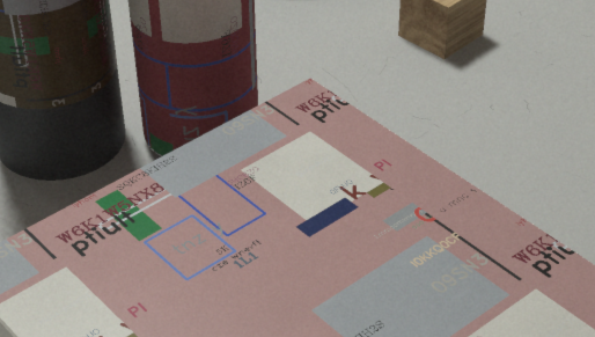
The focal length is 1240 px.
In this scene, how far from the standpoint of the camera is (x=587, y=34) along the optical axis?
2.057ft

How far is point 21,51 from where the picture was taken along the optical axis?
50.1cm

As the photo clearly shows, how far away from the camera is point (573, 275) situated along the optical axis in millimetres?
416

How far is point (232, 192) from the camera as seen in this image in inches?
17.68

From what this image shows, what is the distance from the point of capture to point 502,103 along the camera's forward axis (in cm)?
58.5

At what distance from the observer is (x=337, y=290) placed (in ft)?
1.350

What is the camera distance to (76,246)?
1.406 ft

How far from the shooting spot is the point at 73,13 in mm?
498
